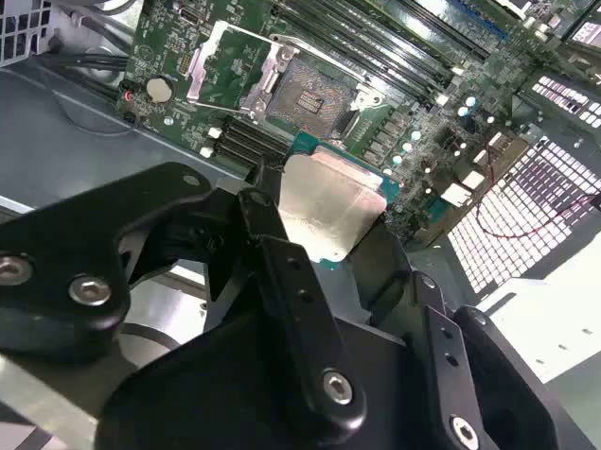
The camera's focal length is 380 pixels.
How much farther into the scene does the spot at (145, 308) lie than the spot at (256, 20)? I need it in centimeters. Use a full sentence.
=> The spot at (145, 308) is more remote from the camera than the spot at (256, 20) by 10.8 cm.
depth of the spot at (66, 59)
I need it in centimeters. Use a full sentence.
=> The spot at (66, 59) is at a depth of 29.8 cm.
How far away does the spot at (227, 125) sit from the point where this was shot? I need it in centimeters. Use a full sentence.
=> The photo places the spot at (227, 125) at a depth of 31.9 cm.
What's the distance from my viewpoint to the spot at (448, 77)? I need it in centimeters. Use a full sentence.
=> Looking through the camera, the spot at (448, 77) is about 29.4 cm away.
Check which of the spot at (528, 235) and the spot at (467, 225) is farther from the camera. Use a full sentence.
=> From the camera's viewpoint, the farther of the spot at (528, 235) and the spot at (467, 225) is the spot at (467, 225).
